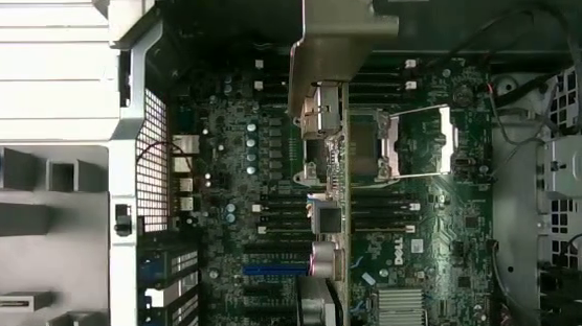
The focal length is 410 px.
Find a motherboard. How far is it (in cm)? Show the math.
Position in the image: (407, 163)
Endpoints: (179, 215), (491, 207)
Size in pixels = √((491 − 179)² + (215 − 207)²) = 312 px
Actual size ≈ 30.2 cm
Distance from the camera = focal length × actual size ÷ size in pixels = 410 × 30.2 ÷ 312 = 39.7 cm
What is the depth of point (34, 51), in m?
0.422
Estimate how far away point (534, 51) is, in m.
0.395
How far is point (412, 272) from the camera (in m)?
0.401
